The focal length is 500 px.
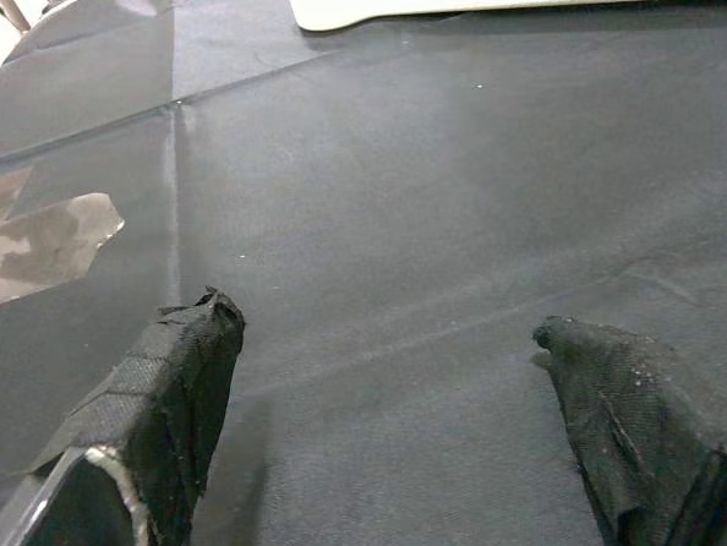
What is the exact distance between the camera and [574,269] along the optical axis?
0.446 ft

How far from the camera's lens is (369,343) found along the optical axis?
0.131m

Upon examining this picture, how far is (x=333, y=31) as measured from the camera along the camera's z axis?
30.6 centimetres

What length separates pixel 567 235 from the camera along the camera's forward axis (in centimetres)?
14.4

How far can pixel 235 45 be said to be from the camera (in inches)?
12.72

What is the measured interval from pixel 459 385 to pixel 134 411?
7.6 centimetres

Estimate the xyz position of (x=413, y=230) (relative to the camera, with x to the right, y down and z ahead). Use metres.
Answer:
(0.016, -0.013, 0.160)

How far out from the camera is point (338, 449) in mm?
113

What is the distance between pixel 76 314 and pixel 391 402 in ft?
0.368

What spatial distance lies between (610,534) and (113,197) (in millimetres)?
214

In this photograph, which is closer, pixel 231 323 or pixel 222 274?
pixel 231 323

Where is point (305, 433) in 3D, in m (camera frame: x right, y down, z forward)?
(-0.013, 0.037, 0.117)

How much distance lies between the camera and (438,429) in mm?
112

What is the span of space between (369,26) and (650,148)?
196 mm

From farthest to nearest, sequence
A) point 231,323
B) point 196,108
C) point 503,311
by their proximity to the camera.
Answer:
point 196,108
point 503,311
point 231,323

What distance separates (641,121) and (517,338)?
10.6 centimetres

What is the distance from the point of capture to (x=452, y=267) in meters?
0.146

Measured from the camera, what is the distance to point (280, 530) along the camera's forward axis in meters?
0.103

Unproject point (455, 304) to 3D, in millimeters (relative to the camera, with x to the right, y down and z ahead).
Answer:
(25, 8, 136)

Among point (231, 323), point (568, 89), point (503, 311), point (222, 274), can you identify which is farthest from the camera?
point (568, 89)

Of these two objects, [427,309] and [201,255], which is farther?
[201,255]

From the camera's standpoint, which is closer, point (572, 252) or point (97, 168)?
point (572, 252)

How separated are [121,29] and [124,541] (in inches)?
18.31
